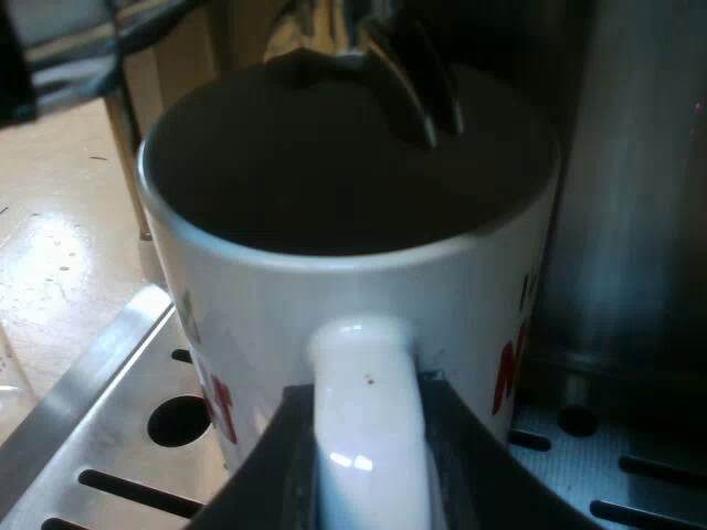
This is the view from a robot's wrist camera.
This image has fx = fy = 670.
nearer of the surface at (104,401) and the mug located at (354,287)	the mug located at (354,287)
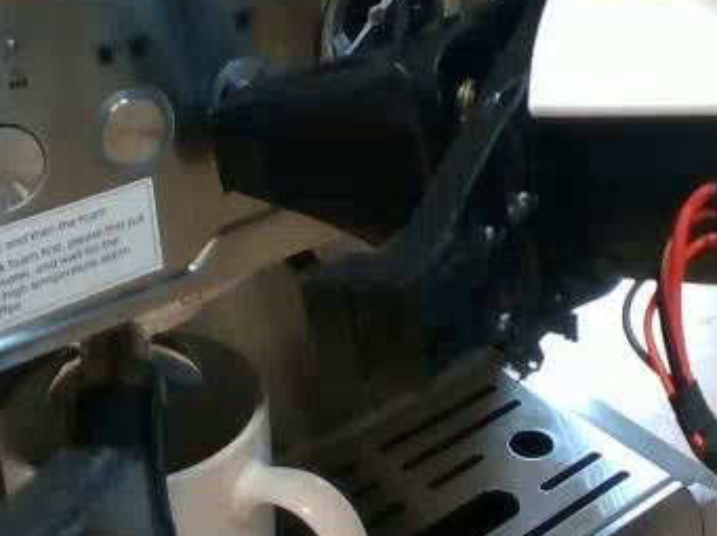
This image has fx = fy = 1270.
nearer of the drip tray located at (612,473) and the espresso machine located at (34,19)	the espresso machine
